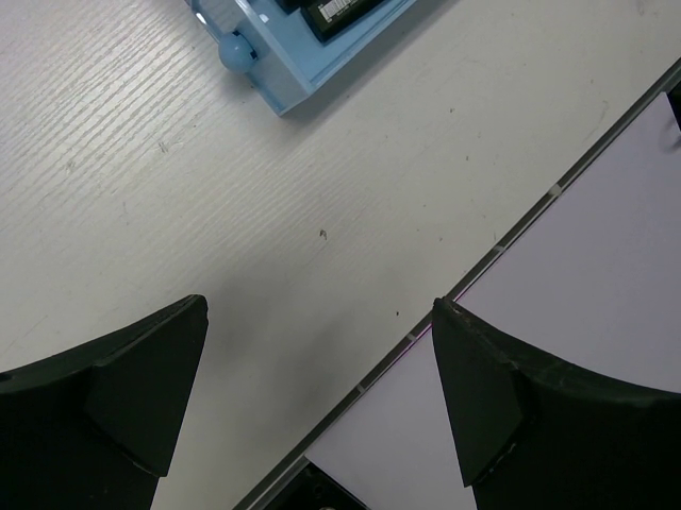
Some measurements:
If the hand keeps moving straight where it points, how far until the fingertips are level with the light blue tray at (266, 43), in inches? 3.8 inches.
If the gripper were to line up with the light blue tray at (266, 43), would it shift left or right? Left.
